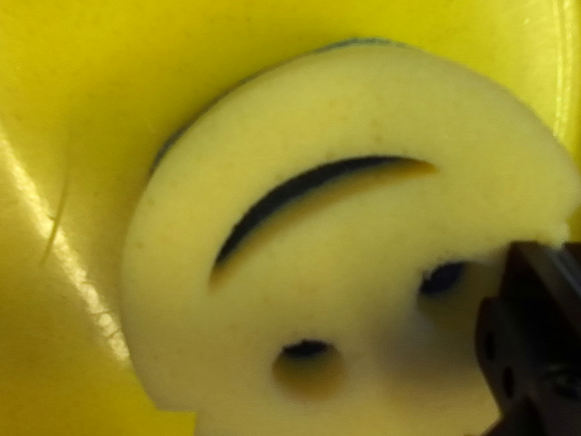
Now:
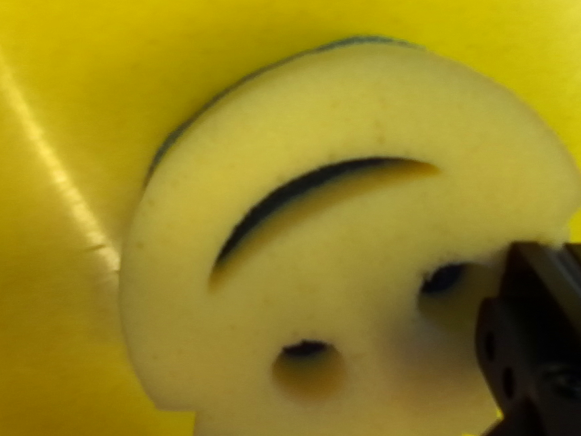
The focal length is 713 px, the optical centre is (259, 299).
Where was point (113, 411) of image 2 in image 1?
out of view
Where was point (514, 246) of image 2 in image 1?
on the gripper
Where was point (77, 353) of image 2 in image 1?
out of view
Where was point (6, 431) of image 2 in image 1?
out of view
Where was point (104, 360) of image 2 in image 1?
out of view
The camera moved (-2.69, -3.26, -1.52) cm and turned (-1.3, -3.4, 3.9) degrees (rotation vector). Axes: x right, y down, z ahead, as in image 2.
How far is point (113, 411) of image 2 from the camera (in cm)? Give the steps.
In image 1: out of view, so can't triangulate
Depth by eye: about 20.5 cm
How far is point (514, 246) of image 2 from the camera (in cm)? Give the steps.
In image 1: it moves with the camera, so can't triangulate
Depth by eye: about 14.7 cm
